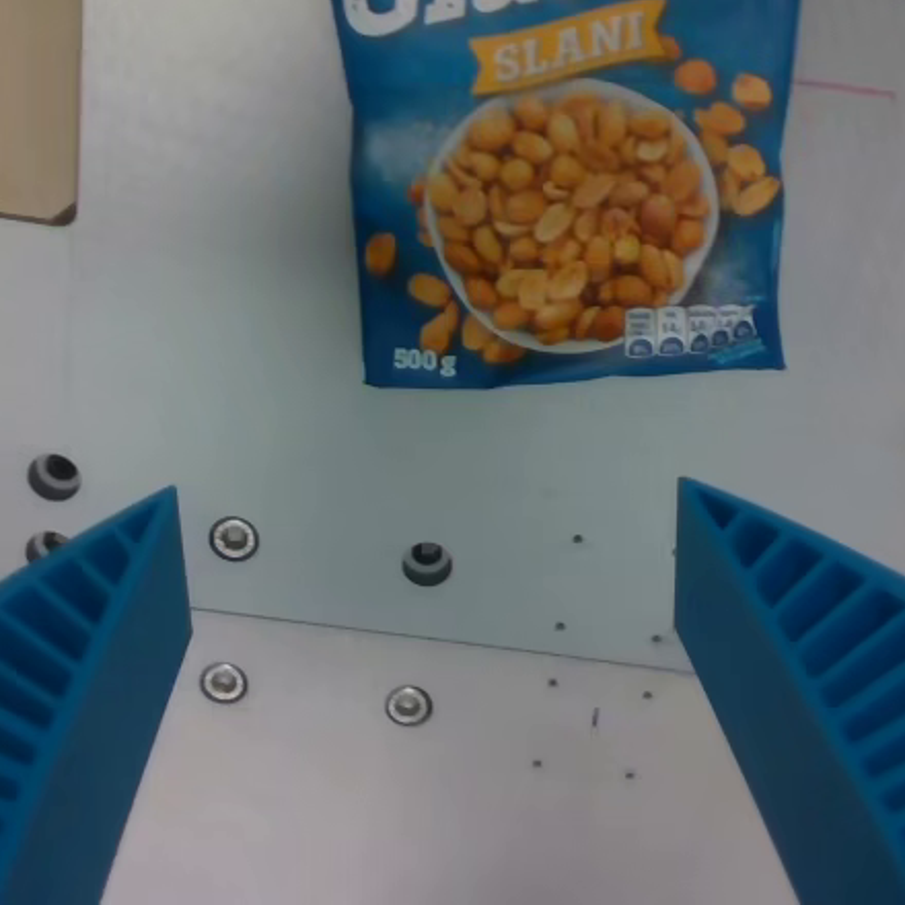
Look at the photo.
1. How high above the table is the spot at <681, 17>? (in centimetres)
about 4.0 cm
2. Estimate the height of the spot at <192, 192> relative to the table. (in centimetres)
about 0.0 cm
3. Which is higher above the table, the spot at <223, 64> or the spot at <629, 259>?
the spot at <629, 259>
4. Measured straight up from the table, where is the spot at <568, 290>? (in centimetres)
about 2.4 cm
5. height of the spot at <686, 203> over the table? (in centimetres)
about 3.2 cm
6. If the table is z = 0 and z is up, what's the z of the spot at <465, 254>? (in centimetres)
about 2.2 cm
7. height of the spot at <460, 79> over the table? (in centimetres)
about 3.1 cm
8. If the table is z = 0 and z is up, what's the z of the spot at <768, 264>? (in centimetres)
about 2.6 cm
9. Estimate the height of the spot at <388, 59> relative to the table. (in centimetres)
about 2.8 cm
